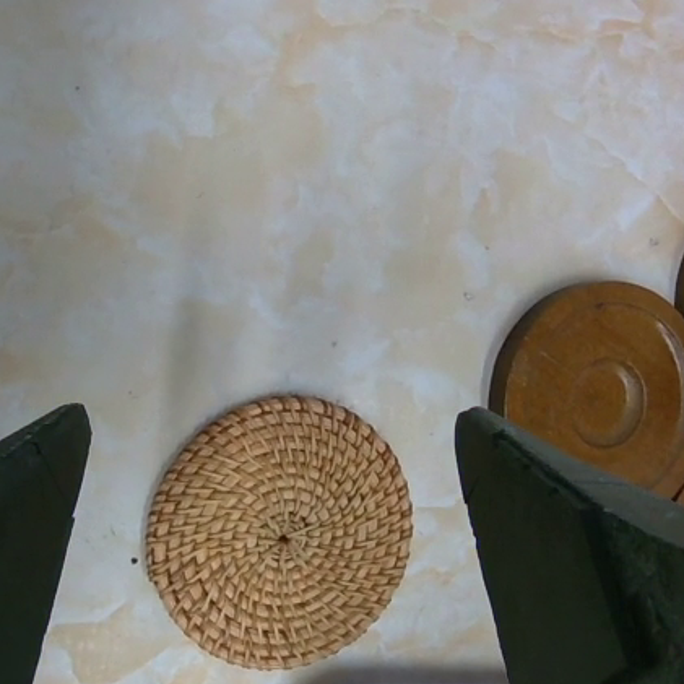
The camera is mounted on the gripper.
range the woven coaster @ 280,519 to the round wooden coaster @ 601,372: 156 millimetres
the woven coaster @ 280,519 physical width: 105 millimetres
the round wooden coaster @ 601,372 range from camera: 278 millimetres
